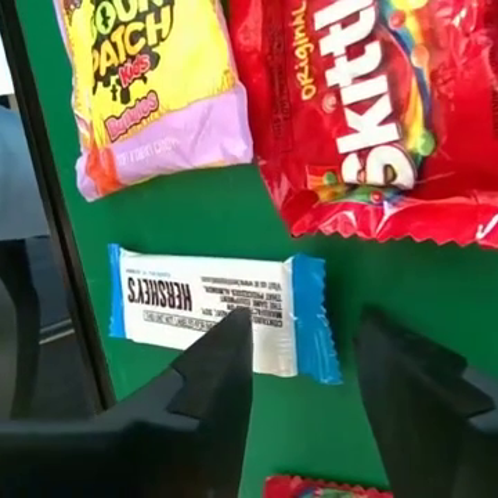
the red packet at column 412, row 125 distance from fingertips: 2 inches
lateral correction for the blue-and-white packet at column 212, row 307: left
